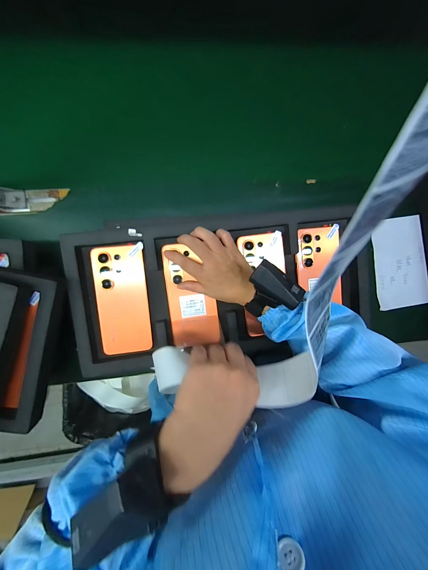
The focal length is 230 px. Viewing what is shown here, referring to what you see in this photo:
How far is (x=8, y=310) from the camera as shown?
0.922ft

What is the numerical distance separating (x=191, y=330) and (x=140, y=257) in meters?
0.144

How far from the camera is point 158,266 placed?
370 mm

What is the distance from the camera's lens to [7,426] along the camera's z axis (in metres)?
0.317

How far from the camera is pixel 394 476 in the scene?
0.641ft

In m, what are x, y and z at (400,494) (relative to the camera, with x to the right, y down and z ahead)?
(0.155, 0.174, 0.191)

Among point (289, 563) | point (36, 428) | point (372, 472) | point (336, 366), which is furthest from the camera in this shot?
point (36, 428)

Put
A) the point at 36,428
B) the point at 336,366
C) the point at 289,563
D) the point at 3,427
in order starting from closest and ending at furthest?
the point at 289,563, the point at 336,366, the point at 3,427, the point at 36,428

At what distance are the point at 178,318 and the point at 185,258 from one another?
10.4cm

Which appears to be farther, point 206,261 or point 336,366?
point 206,261

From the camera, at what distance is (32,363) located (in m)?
0.317

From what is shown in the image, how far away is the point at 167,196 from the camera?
1.590ft

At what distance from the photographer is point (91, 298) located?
0.372 m

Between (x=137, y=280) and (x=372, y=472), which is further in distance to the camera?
(x=137, y=280)

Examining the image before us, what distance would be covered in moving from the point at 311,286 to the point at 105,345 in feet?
1.166

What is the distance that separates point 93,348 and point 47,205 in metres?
0.303

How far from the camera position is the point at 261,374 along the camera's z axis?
10.40 inches

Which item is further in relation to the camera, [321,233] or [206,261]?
[321,233]

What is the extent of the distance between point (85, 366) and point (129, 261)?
6.90 inches

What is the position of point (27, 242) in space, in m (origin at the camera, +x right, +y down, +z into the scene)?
(-0.281, -0.064, 0.348)

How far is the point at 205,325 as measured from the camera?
0.382 meters

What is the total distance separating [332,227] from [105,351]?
0.424 meters

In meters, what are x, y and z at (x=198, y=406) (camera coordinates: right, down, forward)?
(-0.013, 0.105, 0.199)
